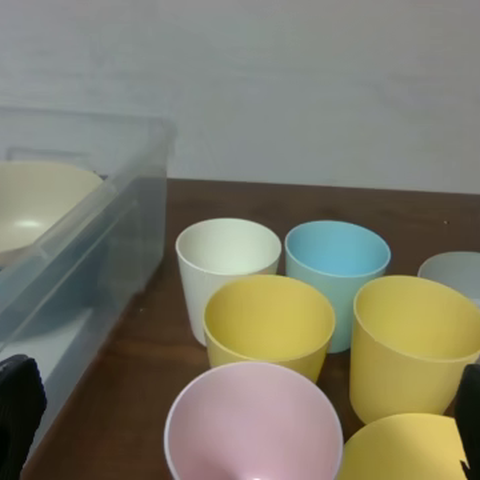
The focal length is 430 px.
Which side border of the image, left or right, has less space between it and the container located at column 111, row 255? left
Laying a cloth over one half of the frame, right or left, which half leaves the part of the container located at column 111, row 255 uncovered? right
